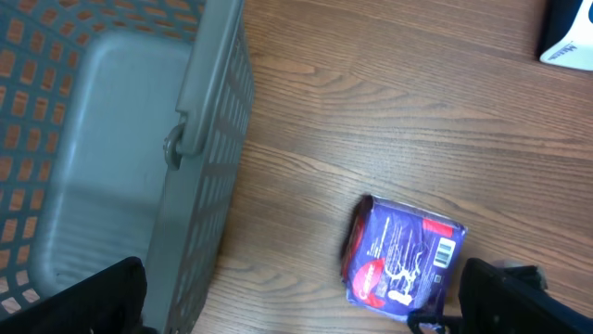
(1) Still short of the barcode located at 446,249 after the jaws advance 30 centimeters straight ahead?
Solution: no
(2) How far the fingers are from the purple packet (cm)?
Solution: 28.6
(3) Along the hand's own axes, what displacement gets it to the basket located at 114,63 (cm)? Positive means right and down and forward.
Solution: [-25.7, -2.0, 36.8]
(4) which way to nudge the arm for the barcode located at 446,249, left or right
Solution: right
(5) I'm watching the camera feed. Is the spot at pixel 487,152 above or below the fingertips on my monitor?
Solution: above
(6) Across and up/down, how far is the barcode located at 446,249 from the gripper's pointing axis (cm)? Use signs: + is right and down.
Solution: [17.2, 16.4]
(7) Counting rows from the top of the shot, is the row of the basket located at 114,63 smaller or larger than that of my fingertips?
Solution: smaller
